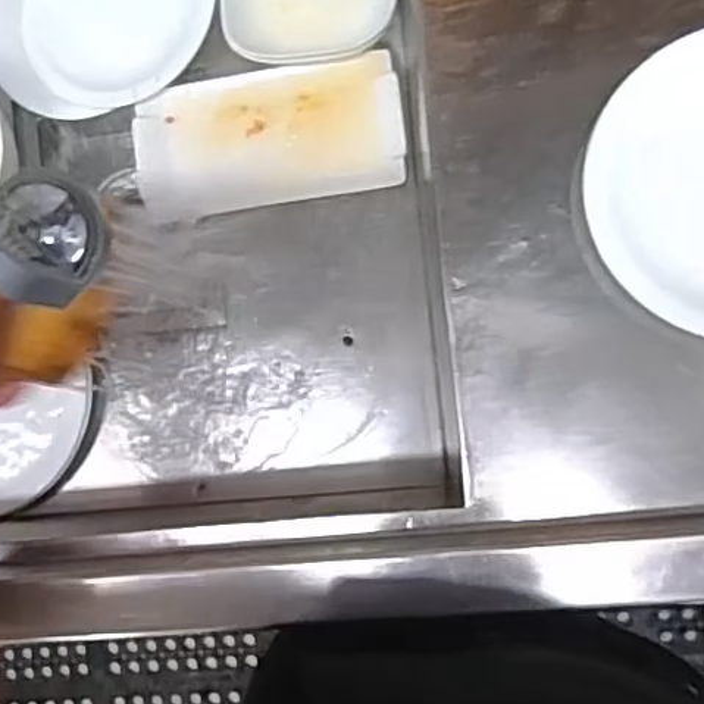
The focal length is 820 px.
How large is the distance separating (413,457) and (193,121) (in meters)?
0.357

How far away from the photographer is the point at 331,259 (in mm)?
736

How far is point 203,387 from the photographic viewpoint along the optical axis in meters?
0.734

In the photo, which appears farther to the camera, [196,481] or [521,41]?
[196,481]

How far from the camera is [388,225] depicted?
0.732 metres

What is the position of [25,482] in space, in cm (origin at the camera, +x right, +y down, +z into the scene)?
(-28.5, 11.4, 68.8)

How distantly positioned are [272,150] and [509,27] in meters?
0.253

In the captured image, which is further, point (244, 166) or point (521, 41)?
point (244, 166)

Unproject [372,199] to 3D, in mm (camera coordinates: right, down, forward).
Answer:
(16, -133, 731)

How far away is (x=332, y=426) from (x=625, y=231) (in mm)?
307

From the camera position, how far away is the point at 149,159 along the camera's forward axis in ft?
2.428

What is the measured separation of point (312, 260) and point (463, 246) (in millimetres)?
224

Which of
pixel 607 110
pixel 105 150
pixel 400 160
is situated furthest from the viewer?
pixel 105 150

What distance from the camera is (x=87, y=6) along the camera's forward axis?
0.733m

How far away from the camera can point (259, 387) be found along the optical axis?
0.731 m

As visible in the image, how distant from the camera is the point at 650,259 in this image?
1.694 feet

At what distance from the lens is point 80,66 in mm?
737

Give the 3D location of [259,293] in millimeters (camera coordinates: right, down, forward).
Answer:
(-84, -52, 737)

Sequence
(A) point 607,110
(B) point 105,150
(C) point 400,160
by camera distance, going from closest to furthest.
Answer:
(A) point 607,110 → (C) point 400,160 → (B) point 105,150

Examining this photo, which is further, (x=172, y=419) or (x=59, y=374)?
(x=172, y=419)

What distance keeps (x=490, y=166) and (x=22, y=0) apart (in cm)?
48.8

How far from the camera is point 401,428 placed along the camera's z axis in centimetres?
72.1

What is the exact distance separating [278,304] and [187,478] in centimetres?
17.7
